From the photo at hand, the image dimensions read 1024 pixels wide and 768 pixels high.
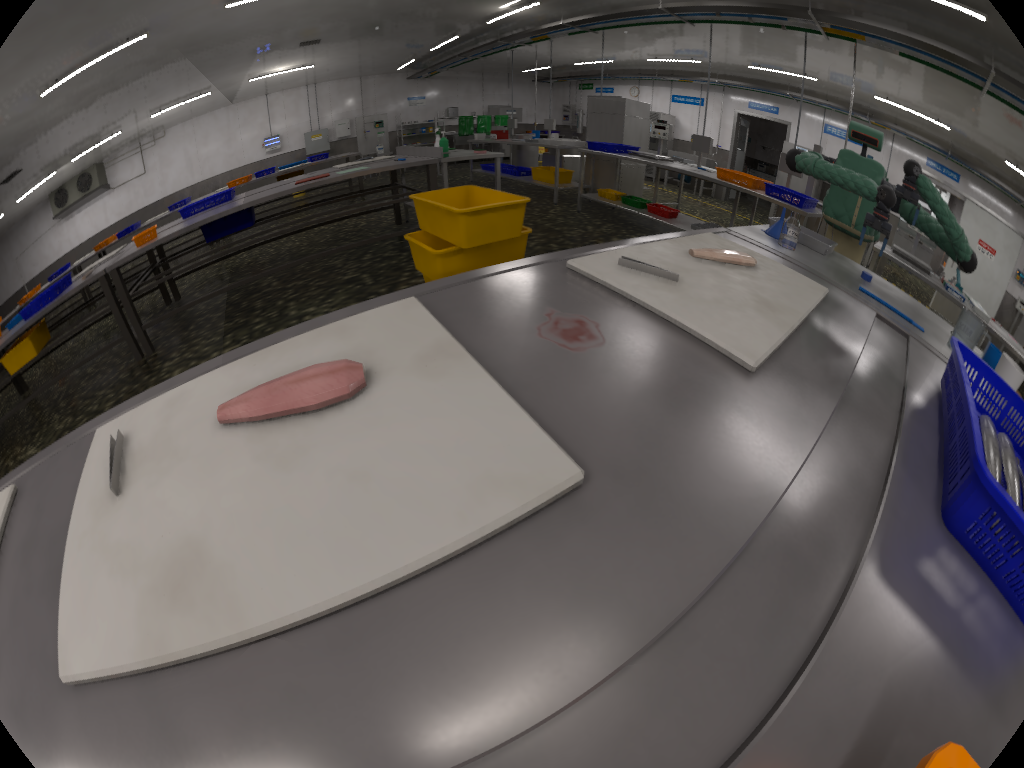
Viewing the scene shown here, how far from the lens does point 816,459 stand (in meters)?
0.33

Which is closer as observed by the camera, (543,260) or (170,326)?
(543,260)

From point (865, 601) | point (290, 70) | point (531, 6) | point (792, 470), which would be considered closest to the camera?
point (865, 601)

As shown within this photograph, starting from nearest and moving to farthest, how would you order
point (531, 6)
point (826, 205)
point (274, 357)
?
point (274, 357) → point (826, 205) → point (531, 6)

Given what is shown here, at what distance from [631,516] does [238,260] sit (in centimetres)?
509.6

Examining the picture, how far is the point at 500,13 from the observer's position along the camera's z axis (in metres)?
3.05

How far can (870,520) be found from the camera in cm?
25.8

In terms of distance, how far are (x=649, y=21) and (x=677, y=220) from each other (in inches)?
97.21

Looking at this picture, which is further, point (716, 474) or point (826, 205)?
point (826, 205)

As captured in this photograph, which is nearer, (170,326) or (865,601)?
(865,601)

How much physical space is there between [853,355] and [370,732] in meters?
0.86

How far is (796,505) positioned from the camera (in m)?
0.29

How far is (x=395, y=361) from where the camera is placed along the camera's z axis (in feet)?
1.39

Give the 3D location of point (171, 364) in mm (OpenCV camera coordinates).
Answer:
(-2513, -144, 1902)

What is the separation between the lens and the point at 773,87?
4.17 meters

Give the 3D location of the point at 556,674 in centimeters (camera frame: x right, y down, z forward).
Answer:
(3.0, 19.3, 19.1)

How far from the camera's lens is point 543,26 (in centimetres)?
320.5

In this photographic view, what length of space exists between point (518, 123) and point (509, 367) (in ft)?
38.77

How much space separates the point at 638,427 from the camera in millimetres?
366

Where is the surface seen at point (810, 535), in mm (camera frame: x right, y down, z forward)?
(299, 152, 262)

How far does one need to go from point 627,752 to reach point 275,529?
31.7 cm

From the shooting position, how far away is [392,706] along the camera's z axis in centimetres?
16.8

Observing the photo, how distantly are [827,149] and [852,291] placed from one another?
7.06 m
